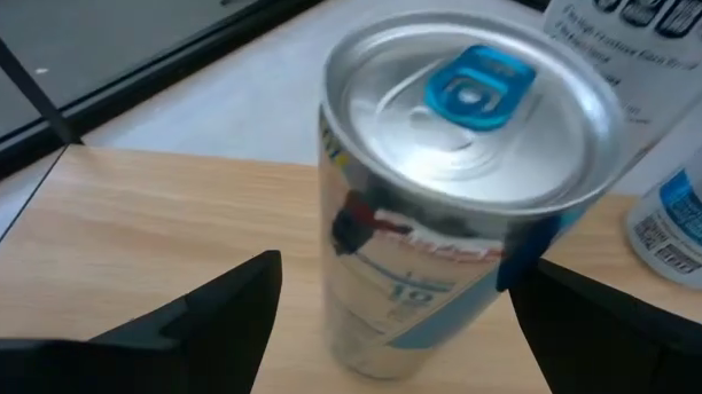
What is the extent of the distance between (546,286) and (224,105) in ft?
0.985

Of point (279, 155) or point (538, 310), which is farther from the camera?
point (279, 155)

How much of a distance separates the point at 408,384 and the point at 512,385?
4.6 centimetres

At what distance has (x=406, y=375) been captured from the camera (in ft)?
0.498

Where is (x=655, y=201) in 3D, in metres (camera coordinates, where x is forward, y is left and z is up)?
(0.189, -0.159, -0.002)

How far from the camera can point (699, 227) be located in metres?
0.168

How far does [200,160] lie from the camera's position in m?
0.228

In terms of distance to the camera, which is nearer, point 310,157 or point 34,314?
point 34,314

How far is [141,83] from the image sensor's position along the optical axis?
311mm

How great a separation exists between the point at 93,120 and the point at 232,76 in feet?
0.389

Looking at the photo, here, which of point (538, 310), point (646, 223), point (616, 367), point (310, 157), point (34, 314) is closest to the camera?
point (616, 367)

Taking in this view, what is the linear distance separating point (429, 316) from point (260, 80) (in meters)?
0.305

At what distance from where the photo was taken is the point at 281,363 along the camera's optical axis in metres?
0.164

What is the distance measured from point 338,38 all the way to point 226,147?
180 millimetres

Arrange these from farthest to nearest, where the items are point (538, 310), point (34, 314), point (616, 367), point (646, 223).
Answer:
point (646, 223), point (34, 314), point (538, 310), point (616, 367)

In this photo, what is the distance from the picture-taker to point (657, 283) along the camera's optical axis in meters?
0.192

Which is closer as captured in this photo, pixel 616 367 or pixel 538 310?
pixel 616 367

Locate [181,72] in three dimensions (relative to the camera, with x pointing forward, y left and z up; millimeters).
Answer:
(334, 151, 111)

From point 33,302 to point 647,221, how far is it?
0.308 m

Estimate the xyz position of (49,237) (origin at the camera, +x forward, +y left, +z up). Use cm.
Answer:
(19.4, 15.6, -2.1)

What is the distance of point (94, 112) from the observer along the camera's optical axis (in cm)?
29.3

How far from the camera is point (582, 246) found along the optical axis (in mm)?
203

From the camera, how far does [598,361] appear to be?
70 millimetres
